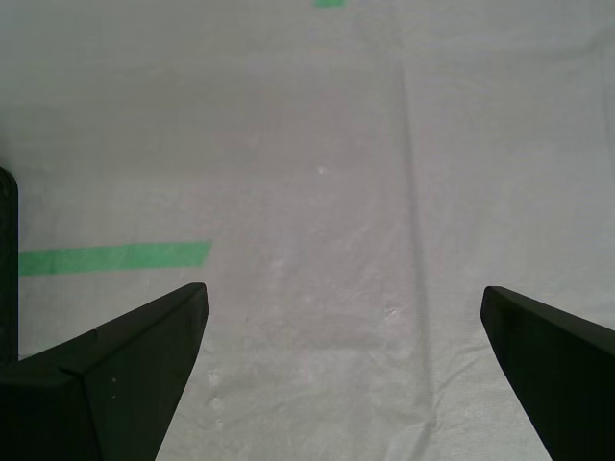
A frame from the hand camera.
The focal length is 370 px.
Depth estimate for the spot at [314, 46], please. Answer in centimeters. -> ~30.9 cm
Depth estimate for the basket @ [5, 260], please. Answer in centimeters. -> ~26.7 cm
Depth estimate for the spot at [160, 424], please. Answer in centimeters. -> ~8.1 cm
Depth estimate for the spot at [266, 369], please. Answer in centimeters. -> ~27.8 cm
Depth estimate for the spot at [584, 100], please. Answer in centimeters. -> ~31.9 cm
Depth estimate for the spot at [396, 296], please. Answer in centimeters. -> ~29.1 cm
